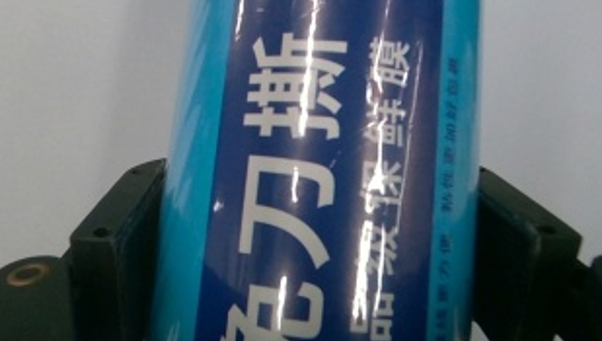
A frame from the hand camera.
Find the roll. Give the pixel, then the depth in mm. If something is missing from the image, reply 'none'.
<314, 170>, 63 millimetres
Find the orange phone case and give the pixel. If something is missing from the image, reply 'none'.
none
